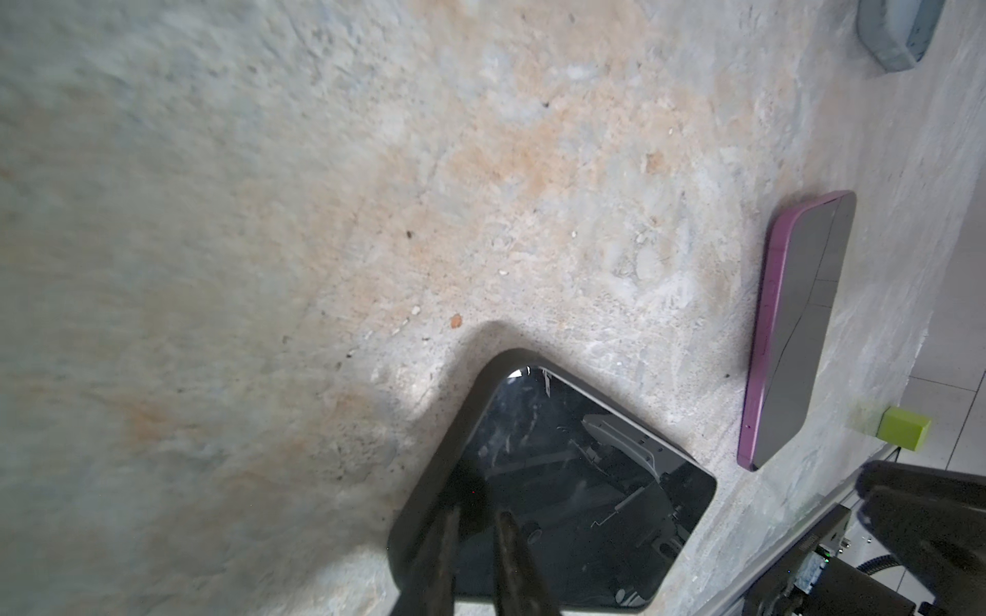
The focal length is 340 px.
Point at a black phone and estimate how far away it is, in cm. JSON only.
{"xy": [575, 480], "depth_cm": 11.6}
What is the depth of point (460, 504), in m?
0.10
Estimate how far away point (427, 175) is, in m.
0.08
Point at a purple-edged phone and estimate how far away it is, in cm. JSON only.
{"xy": [794, 319], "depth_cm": 18.5}
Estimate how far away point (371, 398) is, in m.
0.09
